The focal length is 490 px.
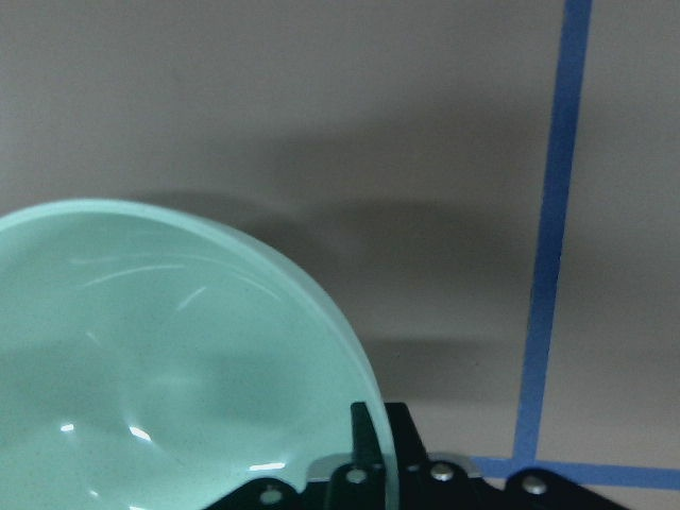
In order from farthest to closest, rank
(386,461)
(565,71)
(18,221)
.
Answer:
(565,71), (18,221), (386,461)

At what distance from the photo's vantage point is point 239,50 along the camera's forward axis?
0.594ft

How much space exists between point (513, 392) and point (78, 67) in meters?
0.211

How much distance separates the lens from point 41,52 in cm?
18.5

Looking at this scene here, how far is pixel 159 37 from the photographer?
18.2cm

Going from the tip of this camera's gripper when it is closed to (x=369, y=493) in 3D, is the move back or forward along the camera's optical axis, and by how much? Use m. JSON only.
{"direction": "back", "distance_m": 0.053}

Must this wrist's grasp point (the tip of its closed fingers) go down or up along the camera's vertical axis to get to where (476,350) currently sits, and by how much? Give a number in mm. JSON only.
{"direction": "up", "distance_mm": 20}

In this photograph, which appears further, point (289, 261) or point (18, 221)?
point (289, 261)

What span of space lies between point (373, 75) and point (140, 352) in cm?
13.6

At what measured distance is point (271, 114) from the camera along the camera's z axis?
0.606ft

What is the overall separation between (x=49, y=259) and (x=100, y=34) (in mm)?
86

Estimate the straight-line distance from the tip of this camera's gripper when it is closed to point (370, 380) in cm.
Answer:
1.7

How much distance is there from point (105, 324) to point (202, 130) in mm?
81

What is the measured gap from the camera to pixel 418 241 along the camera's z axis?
0.623 ft

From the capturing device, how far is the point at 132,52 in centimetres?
18.3

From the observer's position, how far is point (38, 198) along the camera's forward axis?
7.68 inches

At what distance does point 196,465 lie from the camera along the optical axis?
0.191 metres

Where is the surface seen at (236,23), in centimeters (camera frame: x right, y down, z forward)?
(-3.9, -8.5, 18.0)

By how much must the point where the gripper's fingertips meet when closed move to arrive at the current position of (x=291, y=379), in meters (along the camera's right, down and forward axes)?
(-0.031, -0.012, 0.023)

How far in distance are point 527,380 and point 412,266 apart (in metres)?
0.066

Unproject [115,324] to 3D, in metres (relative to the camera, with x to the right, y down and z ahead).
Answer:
(-0.085, 0.025, 0.183)

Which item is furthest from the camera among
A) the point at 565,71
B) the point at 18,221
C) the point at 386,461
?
the point at 565,71

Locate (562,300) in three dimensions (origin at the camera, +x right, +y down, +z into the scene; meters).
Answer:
(0.085, 0.017, 0.191)

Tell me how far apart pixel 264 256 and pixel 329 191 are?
0.039 m

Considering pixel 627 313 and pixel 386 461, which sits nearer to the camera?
pixel 386 461

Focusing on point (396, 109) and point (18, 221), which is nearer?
point (18, 221)

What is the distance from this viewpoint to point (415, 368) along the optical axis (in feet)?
0.652
